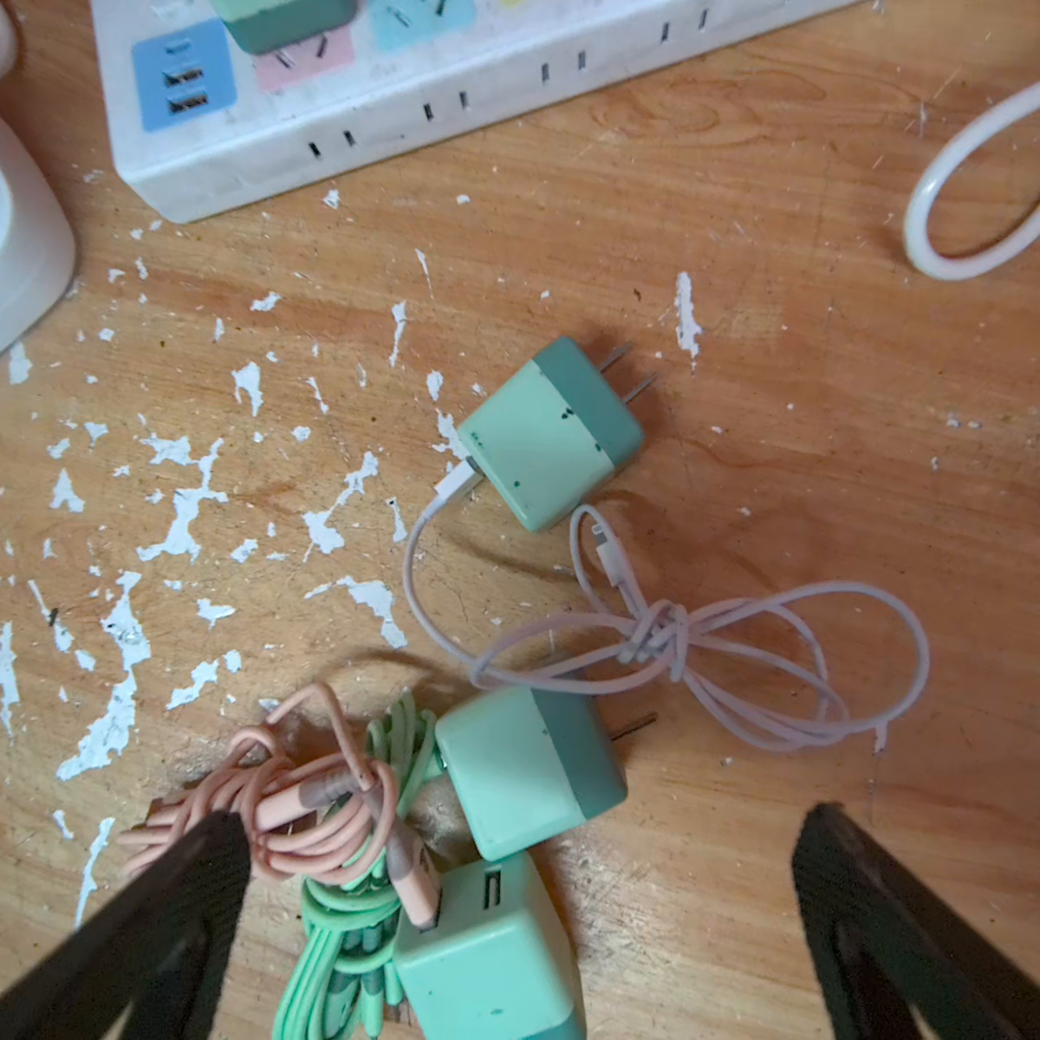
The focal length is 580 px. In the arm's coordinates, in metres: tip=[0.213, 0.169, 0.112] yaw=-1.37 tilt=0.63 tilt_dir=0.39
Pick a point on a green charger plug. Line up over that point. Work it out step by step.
Green charger plug: pixel (486, 972)
Where the gripper would land: (550, 733)
Error right in the image ~ -0.016 m
Error up in the image ~ -0.056 m
Image right, in the arm's axes = (cos(yaw), sin(yaw)) = (cos(-1.37), sin(-1.37)) = (0.199, -0.980)
Image up, in the arm's axes = (-sin(yaw), cos(yaw)) = (0.980, 0.199)
Move = error right * image right + error up * image up = -0.016 * (0.199, -0.980) + (-0.056) * (0.980, 0.199) = (-0.058, 0.005) m
Target = tip + move = (0.213, 0.169) + (-0.058, 0.005) = (0.155, 0.174) m
Distance to move = sqrt((-0.058)**2 + 0.005**2) = 0.058 m
Already lined up (within 0.02 m)? 0.058 >= 0.02, so no
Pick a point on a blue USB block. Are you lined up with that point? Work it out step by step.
Blue USB block: pixel (186, 77)
Where the gripper would land: (550, 733)
Error right in the image ~ -0.123 m
Error up in the image ~ 0.203 m
Image right, in the arm's axes = (cos(yaw), sin(yaw)) = (cos(-1.37), sin(-1.37)) = (0.199, -0.980)
Image up, in the arm's axes = (-sin(yaw), cos(yaw)) = (0.980, 0.199)
Move = error right * image right + error up * image up = -0.123 * (0.199, -0.980) + 0.203 * (0.980, 0.199) = (0.174, 0.161) m
Target = tip + move = (0.213, 0.169) + (0.174, 0.161) = (0.387, 0.330) m
Distance to move = sqrt(0.174**2 + 0.161**2) = 0.237 m
Lined up (within 0.02 m)? 0.237 >= 0.02, so no
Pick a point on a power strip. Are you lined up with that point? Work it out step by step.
Power strip: pixel (232, 127)
Where the gripper would land: (550, 733)
Error right in the image ~ -0.104 m
Error up in the image ~ 0.181 m
Image right, in the arm's axes = (cos(yaw), sin(yaw)) = (cos(-1.37), sin(-1.37)) = (0.199, -0.980)
Image up, in the arm's axes = (-sin(yaw), cos(yaw)) = (0.980, 0.199)
Move = error right * image right + error up * image up = -0.104 * (0.199, -0.980) + 0.181 * (0.980, 0.199) = (0.157, 0.138) m
Target = tip + move = (0.213, 0.169) + (0.157, 0.138) = (0.370, 0.307) m
Distance to move = sqrt(0.157**2 + 0.138**2) = 0.209 m
Lined up (within 0.02 m)? 0.209 >= 0.02, so no
